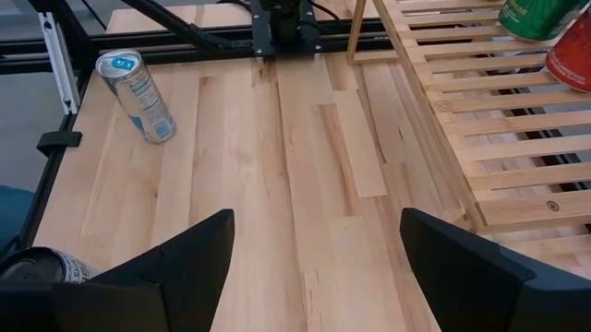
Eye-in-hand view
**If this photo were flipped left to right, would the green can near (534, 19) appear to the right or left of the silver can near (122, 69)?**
left

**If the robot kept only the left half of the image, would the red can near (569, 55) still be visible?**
no

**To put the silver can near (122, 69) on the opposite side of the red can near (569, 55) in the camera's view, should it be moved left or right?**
right

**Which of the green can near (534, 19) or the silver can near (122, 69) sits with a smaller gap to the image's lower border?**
the silver can

